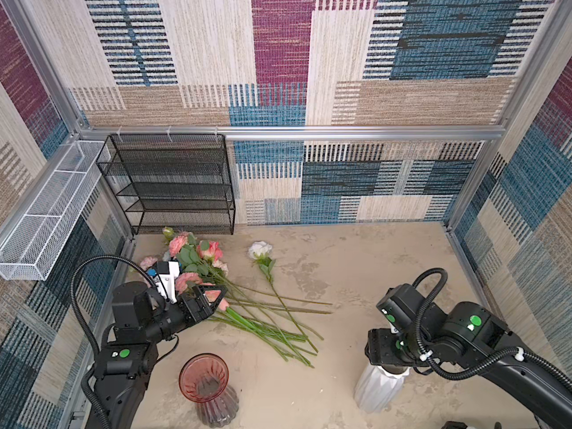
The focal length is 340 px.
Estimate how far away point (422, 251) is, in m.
1.175
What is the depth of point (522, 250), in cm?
92.5
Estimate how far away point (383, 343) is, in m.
0.622
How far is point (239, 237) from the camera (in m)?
1.226
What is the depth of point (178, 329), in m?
0.656
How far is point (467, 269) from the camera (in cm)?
116.9
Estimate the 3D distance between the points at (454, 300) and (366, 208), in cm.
43.2
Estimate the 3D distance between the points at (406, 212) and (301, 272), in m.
0.484
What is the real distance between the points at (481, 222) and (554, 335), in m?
0.425
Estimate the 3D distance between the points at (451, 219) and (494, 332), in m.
0.890
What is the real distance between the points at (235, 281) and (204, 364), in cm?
40.1
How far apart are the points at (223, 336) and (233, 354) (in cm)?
6.3
